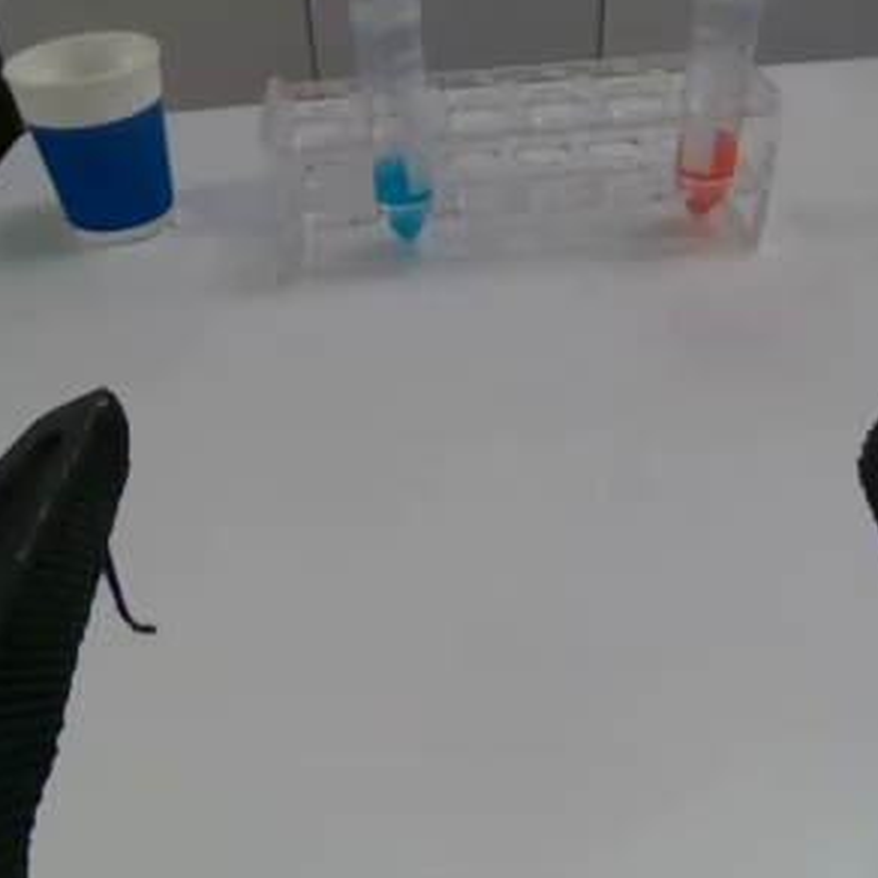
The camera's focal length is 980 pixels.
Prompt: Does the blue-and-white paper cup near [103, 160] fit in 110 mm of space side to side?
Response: Yes.

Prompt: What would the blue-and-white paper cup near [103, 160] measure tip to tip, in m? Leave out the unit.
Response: 0.107

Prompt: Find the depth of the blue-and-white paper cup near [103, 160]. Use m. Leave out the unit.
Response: 0.489

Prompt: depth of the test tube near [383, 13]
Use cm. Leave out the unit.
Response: 43.5

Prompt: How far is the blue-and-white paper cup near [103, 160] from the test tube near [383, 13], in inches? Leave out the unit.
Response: 6.3

